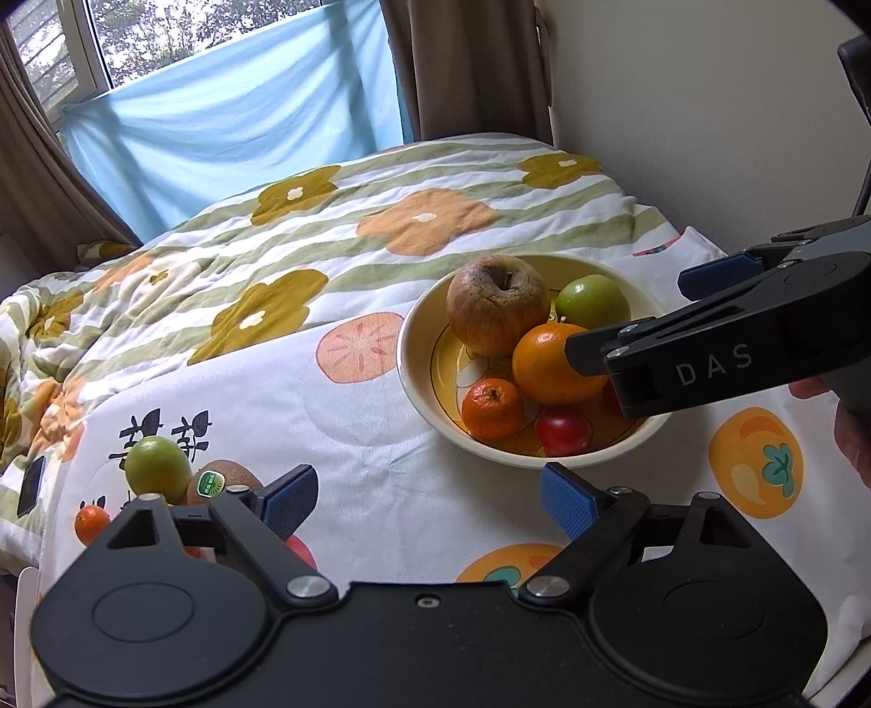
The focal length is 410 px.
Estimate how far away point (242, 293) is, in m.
0.777
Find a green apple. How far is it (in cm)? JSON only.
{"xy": [594, 300], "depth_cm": 25.4}
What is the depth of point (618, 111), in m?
0.865
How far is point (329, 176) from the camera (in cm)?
104.1
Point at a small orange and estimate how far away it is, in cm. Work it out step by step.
Pixel: (543, 372)
Edge pixels: (536, 326), (573, 403)
Size in pixels = sqrt((573 - 536)^2 + (403 - 326)^2) = 85 px
Physical size ≈ 5.1 cm
Distance from the camera = focal length * physical size / size in pixels = 410 * 5.1 / 85 = 24.6 cm
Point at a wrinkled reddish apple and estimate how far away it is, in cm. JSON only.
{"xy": [497, 295], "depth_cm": 25.1}
